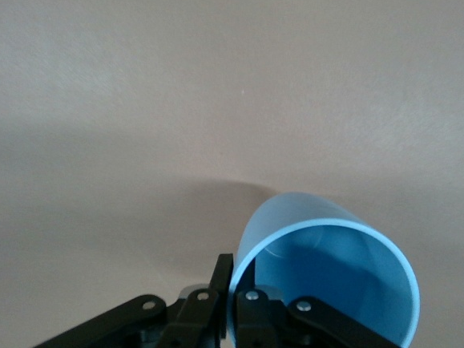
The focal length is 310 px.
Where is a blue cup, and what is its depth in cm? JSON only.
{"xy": [312, 248], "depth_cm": 23.4}
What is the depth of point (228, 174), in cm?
25.2
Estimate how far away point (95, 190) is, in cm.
24.7
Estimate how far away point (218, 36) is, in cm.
23.9
